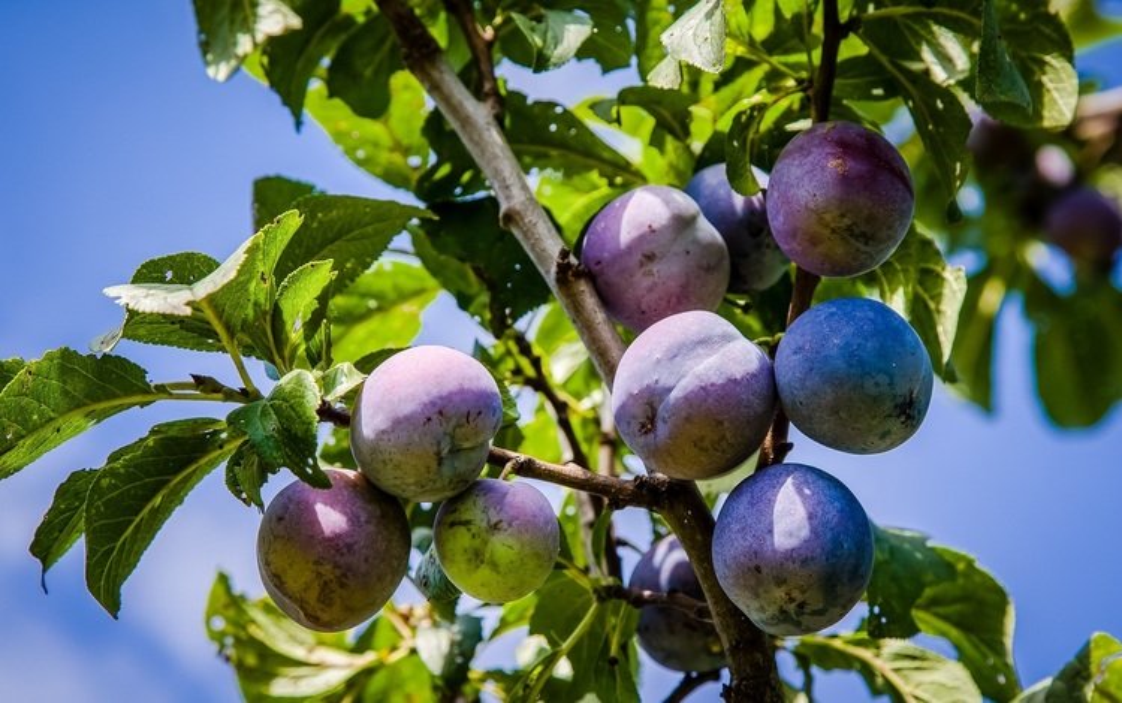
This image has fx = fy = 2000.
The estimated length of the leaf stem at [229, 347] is 29mm.
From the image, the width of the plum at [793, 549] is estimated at 40mm.
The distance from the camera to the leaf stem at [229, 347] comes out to 531mm.
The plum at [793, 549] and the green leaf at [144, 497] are 173mm apart.
